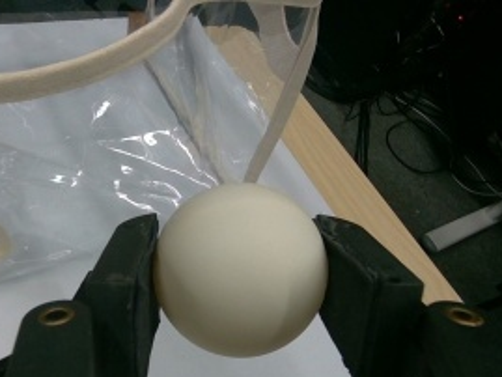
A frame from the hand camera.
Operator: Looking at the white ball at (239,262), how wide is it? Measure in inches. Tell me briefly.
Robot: Best guess: 1.4 inches.
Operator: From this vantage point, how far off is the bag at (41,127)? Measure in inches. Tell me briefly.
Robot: 14.0 inches, roughly.
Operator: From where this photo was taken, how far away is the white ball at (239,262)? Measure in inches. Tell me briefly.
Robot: Estimated at 3.2 inches.
